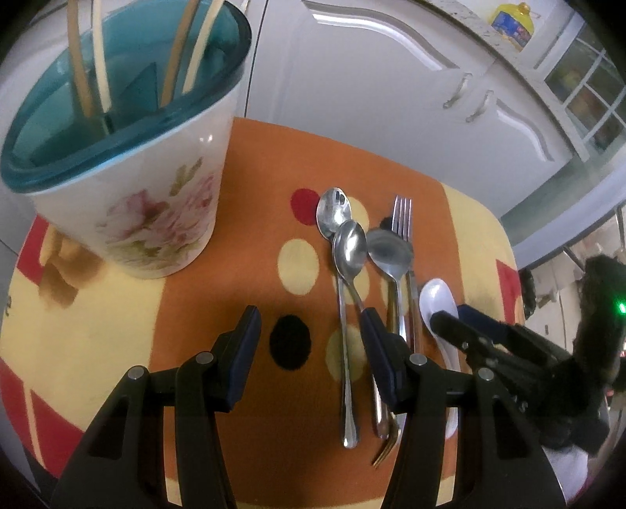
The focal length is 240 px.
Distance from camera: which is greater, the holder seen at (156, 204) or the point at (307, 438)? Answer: the point at (307, 438)
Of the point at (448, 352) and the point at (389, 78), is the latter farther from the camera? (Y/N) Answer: Y
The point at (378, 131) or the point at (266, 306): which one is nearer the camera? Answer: the point at (266, 306)
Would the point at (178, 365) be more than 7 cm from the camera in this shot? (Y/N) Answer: Y
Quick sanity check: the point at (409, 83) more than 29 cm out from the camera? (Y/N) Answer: Y
